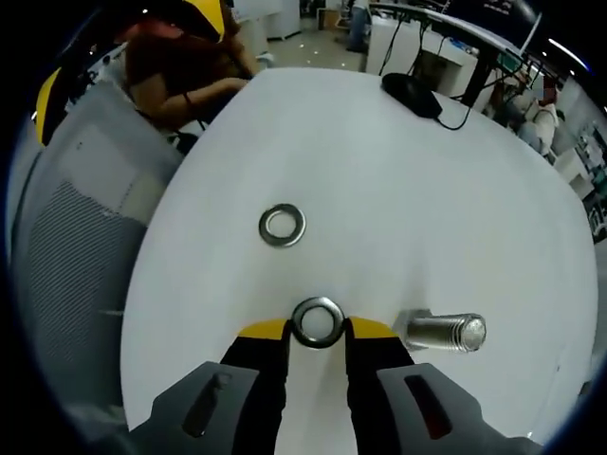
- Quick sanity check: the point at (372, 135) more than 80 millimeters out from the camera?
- Yep.
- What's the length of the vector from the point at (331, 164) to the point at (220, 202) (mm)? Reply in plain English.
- About 106 millimeters, straight-line.
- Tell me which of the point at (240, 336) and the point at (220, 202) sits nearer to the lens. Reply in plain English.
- The point at (240, 336) is closer.
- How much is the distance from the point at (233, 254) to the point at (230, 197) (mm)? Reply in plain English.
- Just about 53 millimeters.
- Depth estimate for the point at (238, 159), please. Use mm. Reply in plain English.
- 185 millimeters or so.
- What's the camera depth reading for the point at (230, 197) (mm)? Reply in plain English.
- 166 millimeters.
